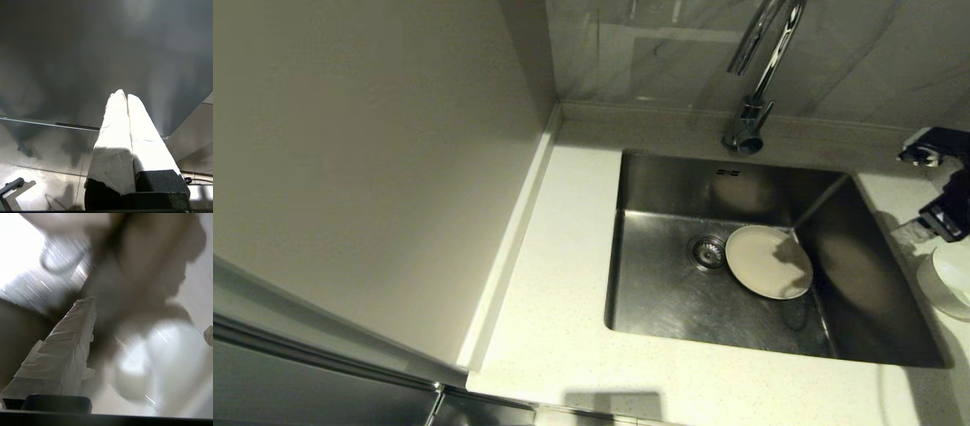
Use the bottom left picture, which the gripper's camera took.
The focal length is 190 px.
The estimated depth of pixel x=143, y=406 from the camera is 299 millimeters.
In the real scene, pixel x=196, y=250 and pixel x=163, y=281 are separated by 58 millimeters, point to point.
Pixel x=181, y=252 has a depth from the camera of 226 millimeters.
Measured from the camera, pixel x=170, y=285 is 241 millimeters away.
